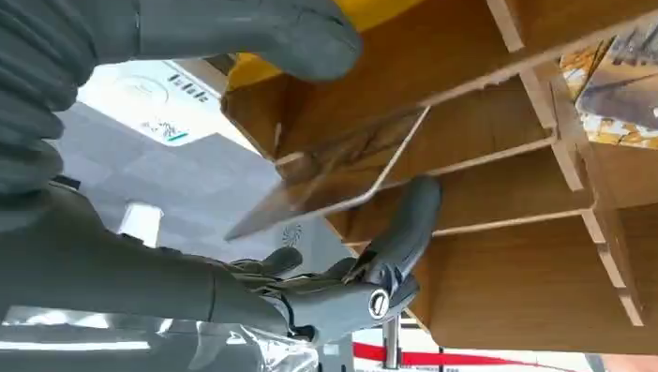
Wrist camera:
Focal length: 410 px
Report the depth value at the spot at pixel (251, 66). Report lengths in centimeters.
14.3
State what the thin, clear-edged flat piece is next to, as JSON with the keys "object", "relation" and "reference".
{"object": "thin clear-edged flat piece", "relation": "next to", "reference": "brown wooden rack"}
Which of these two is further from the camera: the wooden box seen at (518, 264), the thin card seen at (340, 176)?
wooden box
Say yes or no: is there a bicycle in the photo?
No, there is no bicycle in the photo.
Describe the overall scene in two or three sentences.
Dark grey robotic fingers reach in from the left beside a brown wooden rack divided into compartments. A thin, flat, clear-edged piece sits between the fingers and the rack, and printed items are visible at the upper right. A grey floor or wall surface and some white objects appear in the background.
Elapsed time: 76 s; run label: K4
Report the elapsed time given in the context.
76 s
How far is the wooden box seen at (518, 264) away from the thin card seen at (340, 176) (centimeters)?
13.1
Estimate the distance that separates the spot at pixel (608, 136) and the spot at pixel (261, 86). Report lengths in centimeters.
13.7
